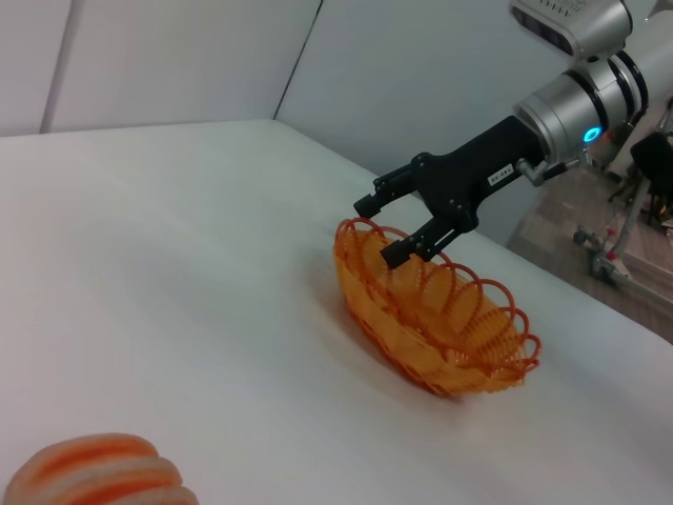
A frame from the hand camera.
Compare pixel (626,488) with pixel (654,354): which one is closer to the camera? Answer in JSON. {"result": "pixel (626,488)"}
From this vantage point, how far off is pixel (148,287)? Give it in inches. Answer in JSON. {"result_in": 15.4}
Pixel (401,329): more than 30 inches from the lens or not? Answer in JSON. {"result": false}
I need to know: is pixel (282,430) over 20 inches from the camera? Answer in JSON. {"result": false}
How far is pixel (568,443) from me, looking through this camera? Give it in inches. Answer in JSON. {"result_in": 17.6}
